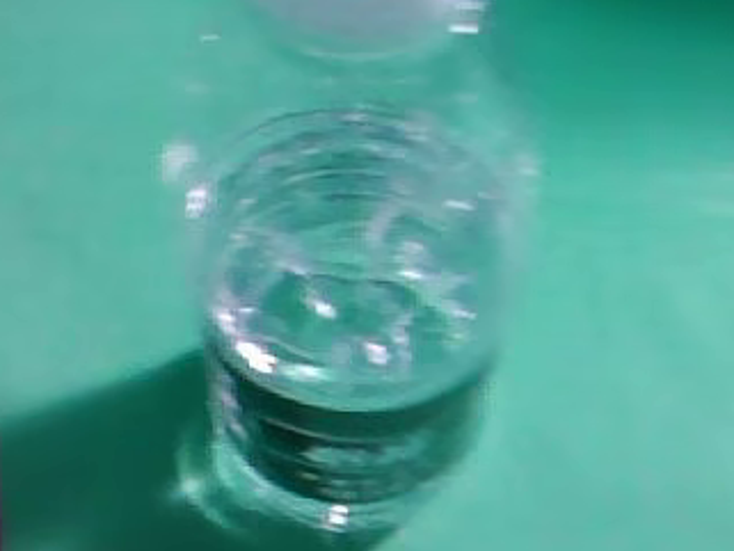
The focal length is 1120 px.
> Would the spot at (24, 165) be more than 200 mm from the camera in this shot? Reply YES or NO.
YES
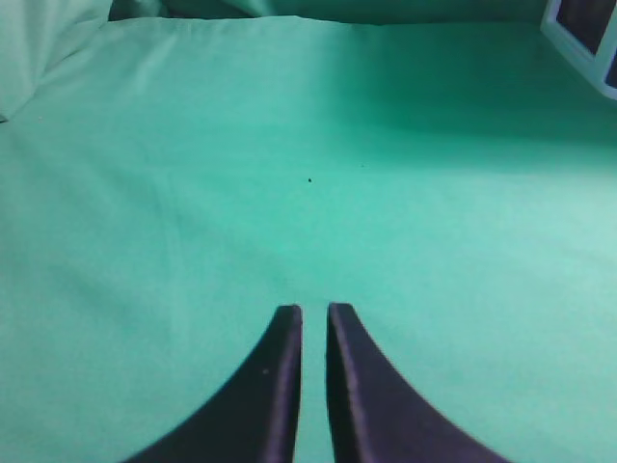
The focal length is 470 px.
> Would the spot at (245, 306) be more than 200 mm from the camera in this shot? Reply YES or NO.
YES
